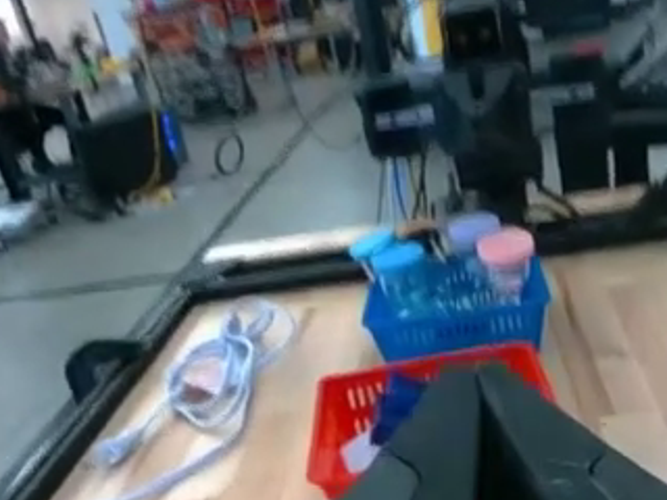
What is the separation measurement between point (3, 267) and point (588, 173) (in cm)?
357.2

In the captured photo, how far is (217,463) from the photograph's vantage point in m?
0.506

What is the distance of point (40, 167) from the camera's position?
4.311 m

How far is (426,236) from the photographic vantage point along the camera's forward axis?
580mm

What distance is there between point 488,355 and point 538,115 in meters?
0.190

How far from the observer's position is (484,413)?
3.29 inches

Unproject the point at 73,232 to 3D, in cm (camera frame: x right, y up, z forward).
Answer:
(-151.1, 10.1, 417.5)

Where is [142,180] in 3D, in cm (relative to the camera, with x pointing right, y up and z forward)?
(-117.1, 43.2, 438.6)

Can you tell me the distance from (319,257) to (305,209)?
9.083 ft

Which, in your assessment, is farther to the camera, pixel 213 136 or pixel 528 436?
pixel 213 136

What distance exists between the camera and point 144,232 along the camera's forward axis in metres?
3.853

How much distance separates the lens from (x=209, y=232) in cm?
361.8

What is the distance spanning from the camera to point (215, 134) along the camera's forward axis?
520.6 cm

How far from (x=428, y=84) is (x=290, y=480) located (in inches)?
12.23

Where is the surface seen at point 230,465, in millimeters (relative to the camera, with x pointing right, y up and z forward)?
(-74, -158, 500)

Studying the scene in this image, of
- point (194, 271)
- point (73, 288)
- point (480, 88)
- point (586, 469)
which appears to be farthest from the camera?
point (73, 288)

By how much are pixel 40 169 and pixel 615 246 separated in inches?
165.18

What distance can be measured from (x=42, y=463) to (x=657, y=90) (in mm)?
849

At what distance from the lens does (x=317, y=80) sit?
4975 mm

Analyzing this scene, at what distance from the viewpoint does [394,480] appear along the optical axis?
65 mm

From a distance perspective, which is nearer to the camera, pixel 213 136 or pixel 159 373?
pixel 159 373

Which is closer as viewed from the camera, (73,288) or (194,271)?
(194,271)

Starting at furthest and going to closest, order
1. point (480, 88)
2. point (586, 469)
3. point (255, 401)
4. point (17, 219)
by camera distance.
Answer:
1. point (17, 219)
2. point (255, 401)
3. point (480, 88)
4. point (586, 469)
